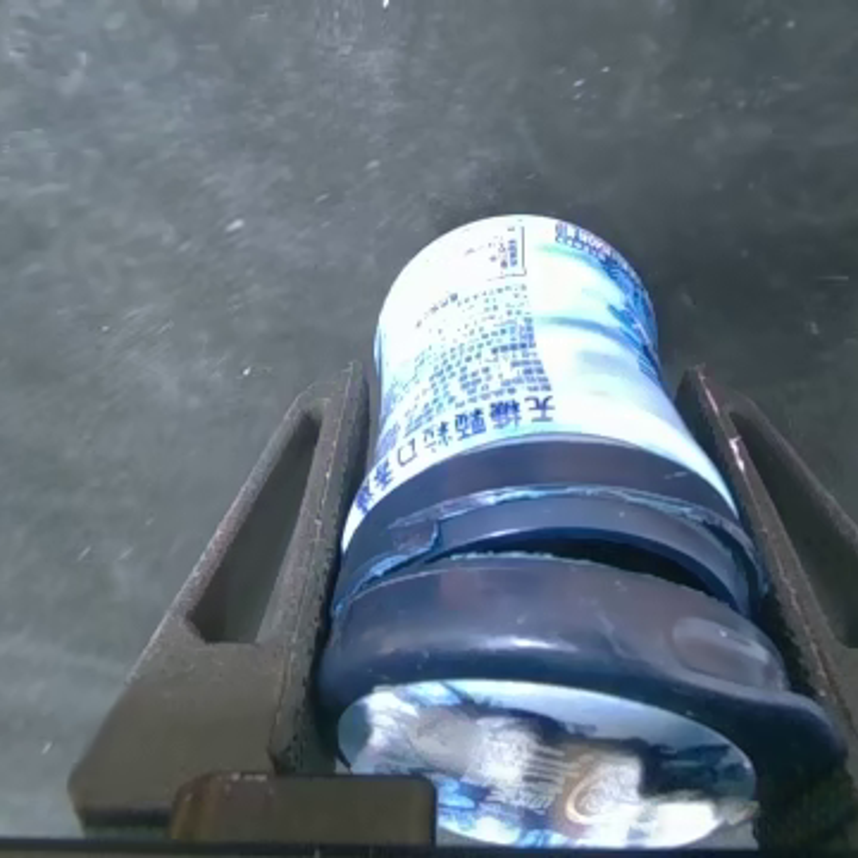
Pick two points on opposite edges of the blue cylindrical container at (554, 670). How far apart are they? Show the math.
Physical span ≈ 4.4 cm
Edge pixels: (328, 641), (718, 474)
Apparent span = sqrt((718 - 328)^2 + (641 - 474)^2) = 424 px
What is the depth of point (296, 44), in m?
0.122
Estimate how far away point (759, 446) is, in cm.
10.0
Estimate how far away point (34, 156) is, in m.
0.133
